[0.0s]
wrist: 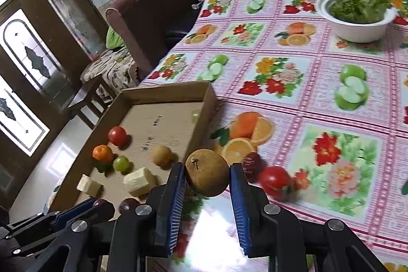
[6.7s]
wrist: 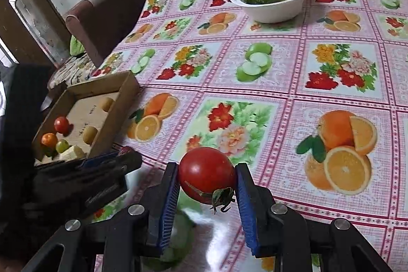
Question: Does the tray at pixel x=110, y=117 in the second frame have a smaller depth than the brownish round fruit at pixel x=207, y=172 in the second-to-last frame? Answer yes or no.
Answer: no

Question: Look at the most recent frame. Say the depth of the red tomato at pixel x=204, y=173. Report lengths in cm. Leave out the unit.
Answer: 10.3

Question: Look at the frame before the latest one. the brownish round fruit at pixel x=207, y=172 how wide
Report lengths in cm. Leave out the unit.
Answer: 2.8

